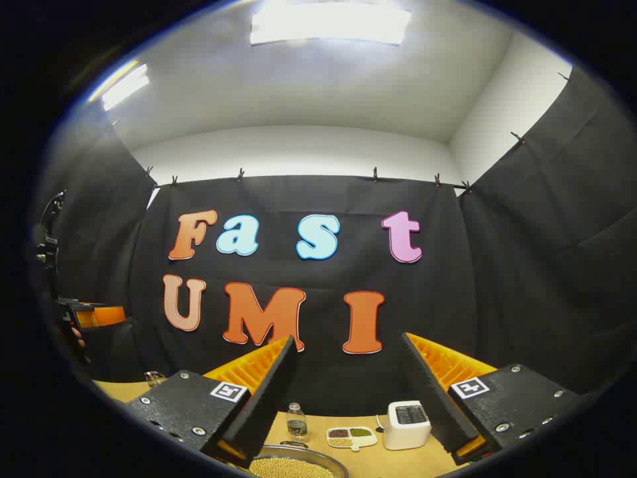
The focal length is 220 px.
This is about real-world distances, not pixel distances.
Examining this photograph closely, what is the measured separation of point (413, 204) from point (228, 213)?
88.3 cm

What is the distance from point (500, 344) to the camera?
49.5 cm

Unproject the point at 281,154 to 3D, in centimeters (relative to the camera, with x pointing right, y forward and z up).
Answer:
(-38.8, 192.7, 93.6)

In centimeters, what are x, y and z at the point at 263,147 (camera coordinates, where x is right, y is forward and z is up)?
(-59.3, 195.9, 105.3)

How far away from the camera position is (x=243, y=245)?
0.883 metres

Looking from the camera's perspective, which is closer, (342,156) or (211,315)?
(211,315)

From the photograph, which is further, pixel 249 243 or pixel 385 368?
pixel 249 243

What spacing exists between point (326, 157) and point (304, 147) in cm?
27.1

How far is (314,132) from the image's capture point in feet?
6.712

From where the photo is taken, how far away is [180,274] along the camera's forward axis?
0.823 meters

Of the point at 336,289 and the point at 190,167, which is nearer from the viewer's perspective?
the point at 336,289

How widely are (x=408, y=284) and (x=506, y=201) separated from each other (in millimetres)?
623

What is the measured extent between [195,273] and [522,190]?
1471mm

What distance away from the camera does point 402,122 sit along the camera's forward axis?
191.3 cm

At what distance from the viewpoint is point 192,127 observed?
199.8 centimetres

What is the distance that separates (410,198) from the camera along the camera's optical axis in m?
0.966

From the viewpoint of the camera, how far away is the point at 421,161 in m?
1.889
